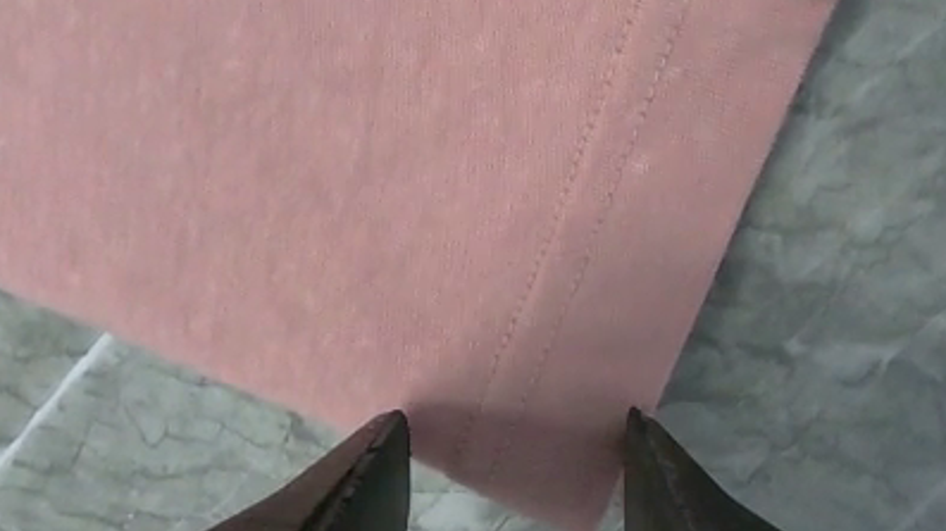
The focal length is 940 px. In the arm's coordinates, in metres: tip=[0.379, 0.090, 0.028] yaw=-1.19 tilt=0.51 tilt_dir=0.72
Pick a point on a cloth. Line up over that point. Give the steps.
Cloth: at (361, 82)
Where the gripper would land: (523, 411)
Error right in the picture ≈ -0.025 m
Error up in the picture ≈ 0.054 m
Picture right, in the arm's axes = (cos(yaw), sin(yaw)) = (cos(-1.19), sin(-1.19)) = (0.372, -0.928)
Picture up, in the arm's axes = (-sin(yaw), cos(yaw)) = (0.928, 0.372)
Move = error right × picture right + error up × picture up = -0.025 × (0.372, -0.928) + 0.054 × (0.928, 0.372) = (0.041, 0.043) m
Goal = tip + move = (0.379, 0.090) + (0.041, 0.043) = (0.420, 0.133) m
Length of the move = √(0.041² + 0.043²) = 0.059 m
Lined up before moving (within 0.02 m)? 0.059 ≥ 0.02, so no
